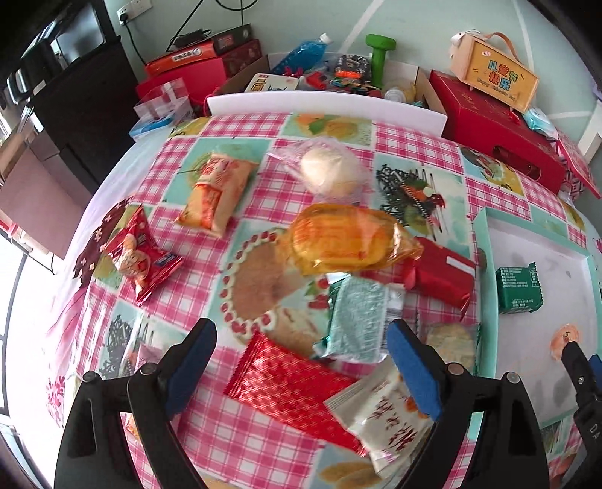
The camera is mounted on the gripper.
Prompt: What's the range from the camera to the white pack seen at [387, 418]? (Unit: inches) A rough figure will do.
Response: 5

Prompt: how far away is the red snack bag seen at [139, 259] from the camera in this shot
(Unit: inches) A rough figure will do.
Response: 7

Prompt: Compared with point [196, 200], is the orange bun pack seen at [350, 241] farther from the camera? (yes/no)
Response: No.

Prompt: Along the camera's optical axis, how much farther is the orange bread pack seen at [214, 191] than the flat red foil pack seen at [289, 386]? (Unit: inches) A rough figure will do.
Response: 2

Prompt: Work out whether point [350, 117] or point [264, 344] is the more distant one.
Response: point [350, 117]

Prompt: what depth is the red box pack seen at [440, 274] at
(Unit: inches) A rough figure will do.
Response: 6

